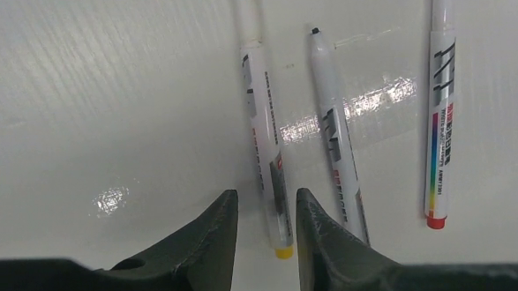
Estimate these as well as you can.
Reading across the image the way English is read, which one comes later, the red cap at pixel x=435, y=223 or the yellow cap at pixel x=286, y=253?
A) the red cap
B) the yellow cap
A)
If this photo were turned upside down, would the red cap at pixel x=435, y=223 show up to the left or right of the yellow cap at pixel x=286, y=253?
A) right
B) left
B)
